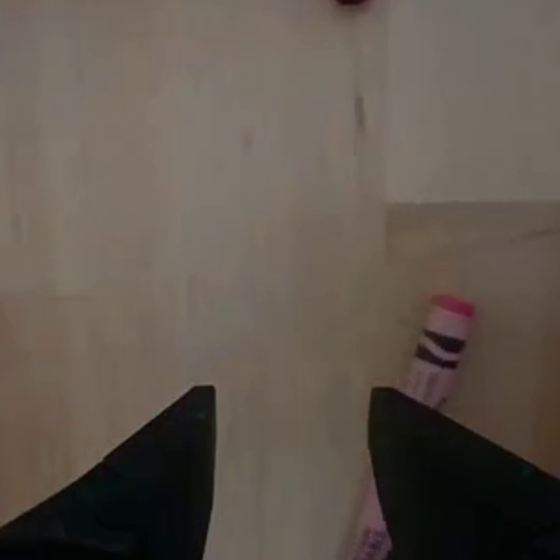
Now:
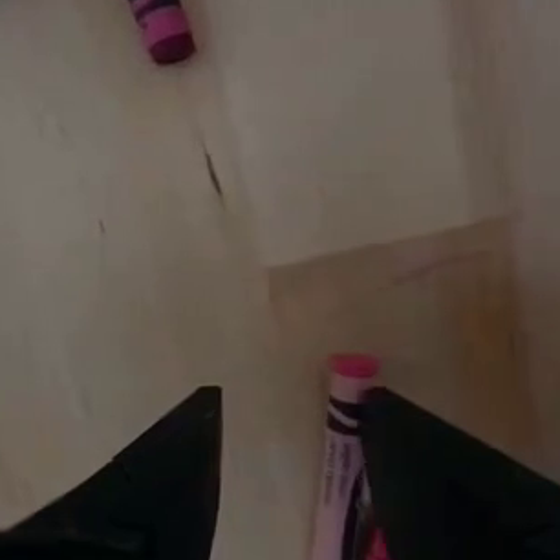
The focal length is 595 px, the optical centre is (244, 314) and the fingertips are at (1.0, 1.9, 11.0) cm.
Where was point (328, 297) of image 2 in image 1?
[440, 241]
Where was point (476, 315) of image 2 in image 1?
out of view
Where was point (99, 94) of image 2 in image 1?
[277, 22]
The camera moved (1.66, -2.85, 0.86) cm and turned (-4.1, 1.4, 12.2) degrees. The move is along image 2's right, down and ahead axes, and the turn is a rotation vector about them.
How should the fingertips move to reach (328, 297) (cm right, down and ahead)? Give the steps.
Match in image 1: (440, 241)
Lens distortion: small
Corrected for the turn = (440, 241) rotated by (4.1, -1.4, -12.2) degrees = (402, 160)
Shift in y = 160 - 297 = -137 px
Pixels from centre = 160 - 314 = -154 px
Depth = (focal length * move down - pixels from centre * move ahead) / shift = (595 * (-2.85) - (-154) * 0.86) / (-137) = (-1695.75 - (-132.44)) / (-137) = -1563.31 / (-137) = 11.4 cm
Right of the camera = (x - centre x) * depth / focal length = (328 - 244) * 11.4 / 595 = 1.6 cm
Down from the camera = (y - centre y) * depth / focal length = (297 - 314) * 11.4 / 595 = -0.3 cm
Offset = (right, down, depth) - fingertips = (1.6, -0.3, 11.4) - (1.0, 1.9, 11.0) = (0.6, -2.2, 0.4) cm
If I closed now, would that point be between the fingertips? no
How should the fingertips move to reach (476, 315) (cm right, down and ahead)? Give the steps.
Match in image 1: out of view, so can't triangulate
Estimated depth ~ 11.2 cm
Right of the camera = (x - centre x) * depth / focal length = (476 - 244) * 11.2 / 595 = 4.4 cm
Down from the camera = (y - centre y) * depth / focal length = (315 - 314) * 11.2 / 595 = 0.0 cm
Offset = (right, down, depth) - fingertips = (4.4, 0.0, 11.2) - (1.0, 1.9, 11.0) = (3.4, -1.9, 0.2) cm
If I closed now, would that point be between the fingertips? maybe
